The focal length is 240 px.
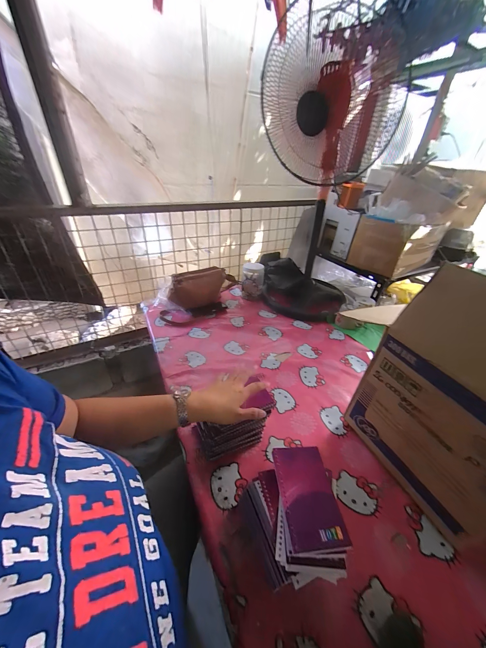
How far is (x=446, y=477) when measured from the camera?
40.6 centimetres

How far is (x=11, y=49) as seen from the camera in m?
1.028

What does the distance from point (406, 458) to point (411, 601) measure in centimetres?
20.4

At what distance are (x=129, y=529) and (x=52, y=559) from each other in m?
0.066

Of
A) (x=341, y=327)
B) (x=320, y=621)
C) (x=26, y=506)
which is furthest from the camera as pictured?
(x=341, y=327)

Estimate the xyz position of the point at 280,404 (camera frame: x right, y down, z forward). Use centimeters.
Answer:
(10.4, 22.3, 66.8)

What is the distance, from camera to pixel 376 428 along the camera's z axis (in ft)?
1.748

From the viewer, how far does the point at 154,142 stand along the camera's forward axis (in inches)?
74.42

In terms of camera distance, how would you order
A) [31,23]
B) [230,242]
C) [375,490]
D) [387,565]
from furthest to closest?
[230,242]
[31,23]
[375,490]
[387,565]

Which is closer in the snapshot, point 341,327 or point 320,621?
point 320,621

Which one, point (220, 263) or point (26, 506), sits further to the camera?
point (220, 263)

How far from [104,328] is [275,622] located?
110.1 centimetres

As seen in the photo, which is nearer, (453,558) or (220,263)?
(453,558)

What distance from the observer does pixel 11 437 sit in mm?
195

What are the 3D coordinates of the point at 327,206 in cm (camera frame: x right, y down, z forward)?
(41.2, -57.4, 117.1)

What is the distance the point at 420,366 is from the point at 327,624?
0.421 metres

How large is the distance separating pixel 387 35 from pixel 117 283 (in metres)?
1.424

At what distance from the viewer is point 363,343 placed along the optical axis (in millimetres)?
910

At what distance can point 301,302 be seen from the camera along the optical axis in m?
1.137

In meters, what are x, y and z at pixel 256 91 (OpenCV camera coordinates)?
(0.110, -1.850, 1.916)

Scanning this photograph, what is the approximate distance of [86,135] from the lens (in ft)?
4.535

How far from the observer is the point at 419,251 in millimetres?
1002

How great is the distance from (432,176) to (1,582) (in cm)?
137.5
